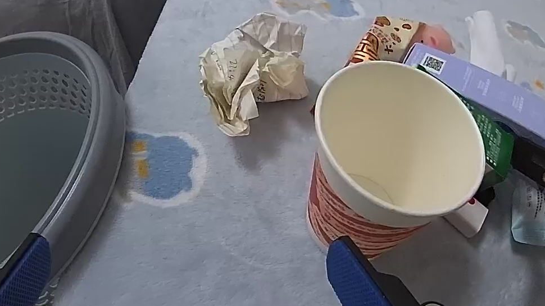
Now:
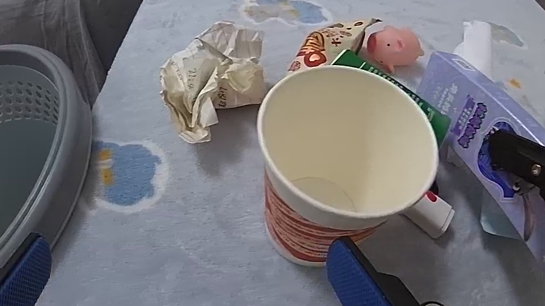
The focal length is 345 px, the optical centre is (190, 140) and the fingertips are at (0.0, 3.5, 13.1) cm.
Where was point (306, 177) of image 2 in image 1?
[356, 174]
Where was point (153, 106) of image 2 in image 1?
[188, 97]
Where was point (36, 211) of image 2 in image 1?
[72, 202]
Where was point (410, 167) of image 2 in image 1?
[458, 167]
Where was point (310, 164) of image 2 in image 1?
[361, 160]
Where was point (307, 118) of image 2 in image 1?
[359, 114]
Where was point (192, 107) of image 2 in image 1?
[231, 99]
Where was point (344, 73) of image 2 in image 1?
[398, 70]
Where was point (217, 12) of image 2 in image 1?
[250, 4]
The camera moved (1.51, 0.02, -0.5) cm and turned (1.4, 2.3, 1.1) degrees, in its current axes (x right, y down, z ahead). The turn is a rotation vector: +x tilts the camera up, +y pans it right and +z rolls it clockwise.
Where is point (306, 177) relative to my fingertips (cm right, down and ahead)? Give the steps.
In image 1: (356, 174)
Lens distortion: too large to triangulate
Depth: about 18.2 cm
Right of the camera: about 6.4 cm
Down from the camera: about 2.1 cm
Offset = (right, down, depth) - fingertips = (6.4, 2.1, 18.2) - (0.0, 3.5, 13.1) = (6.4, -1.4, 5.1) cm
Between the fingers? no
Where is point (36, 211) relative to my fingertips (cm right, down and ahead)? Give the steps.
In image 1: (72, 202)
Lens distortion: too large to triangulate
Depth: about 17.1 cm
Right of the camera: about -8.3 cm
Down from the camera: about 3.9 cm
Offset = (right, down, depth) - fingertips = (-8.3, 3.9, 17.1) - (0.0, 3.5, 13.1) = (-8.3, 0.4, 4.0) cm
Between the fingers? no
